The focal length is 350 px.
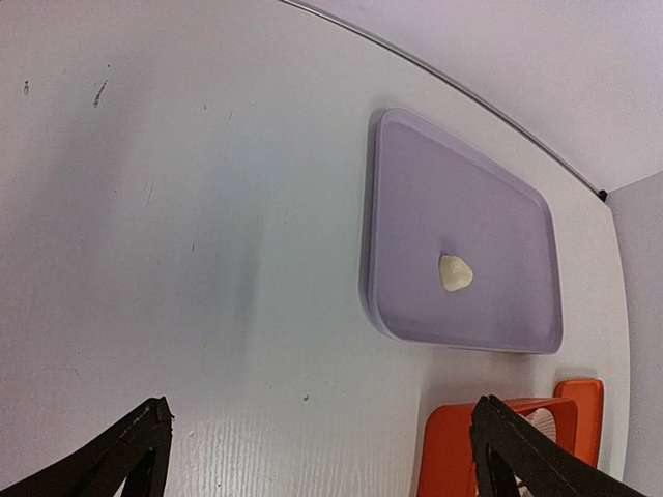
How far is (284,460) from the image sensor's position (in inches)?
7.86

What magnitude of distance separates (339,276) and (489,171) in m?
0.26

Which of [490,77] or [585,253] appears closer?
[490,77]

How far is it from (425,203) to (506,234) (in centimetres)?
13.2

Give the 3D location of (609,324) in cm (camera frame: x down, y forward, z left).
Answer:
(15.4, 49.4, -54.0)

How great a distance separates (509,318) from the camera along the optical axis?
0.34m

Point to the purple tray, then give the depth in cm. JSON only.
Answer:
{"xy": [414, 207], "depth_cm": 30.9}

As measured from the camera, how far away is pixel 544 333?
364 millimetres

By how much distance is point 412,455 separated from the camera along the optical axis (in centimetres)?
24.3

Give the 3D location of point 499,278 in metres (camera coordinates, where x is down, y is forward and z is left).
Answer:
(0.038, 0.344, -0.191)

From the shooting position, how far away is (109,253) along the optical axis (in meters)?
0.19

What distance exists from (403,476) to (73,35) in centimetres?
44.8

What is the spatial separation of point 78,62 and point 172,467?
0.29 meters

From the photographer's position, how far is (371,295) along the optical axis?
257 millimetres

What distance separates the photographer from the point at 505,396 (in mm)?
309

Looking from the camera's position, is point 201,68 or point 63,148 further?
point 201,68

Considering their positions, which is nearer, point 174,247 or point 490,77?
point 174,247

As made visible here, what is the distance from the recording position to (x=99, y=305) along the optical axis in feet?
0.58
